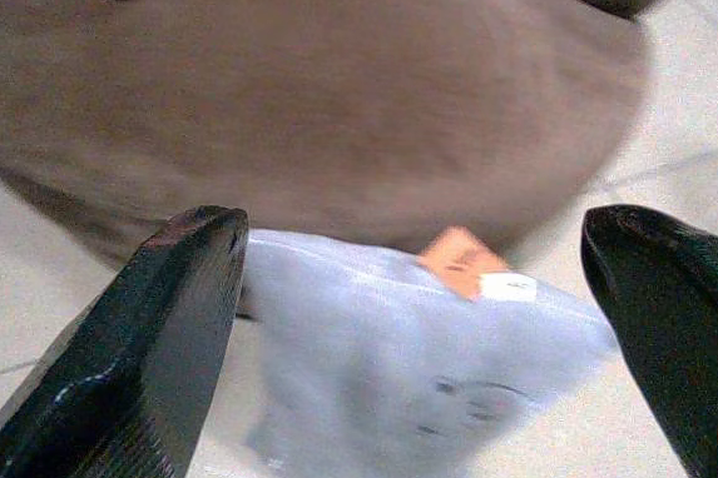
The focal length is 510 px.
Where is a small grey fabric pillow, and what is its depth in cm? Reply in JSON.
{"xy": [394, 376], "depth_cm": 34.2}
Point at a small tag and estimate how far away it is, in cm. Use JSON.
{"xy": [455, 257], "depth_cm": 37.4}
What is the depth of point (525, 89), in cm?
44.7
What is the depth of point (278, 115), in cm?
39.5
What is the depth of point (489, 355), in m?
0.341
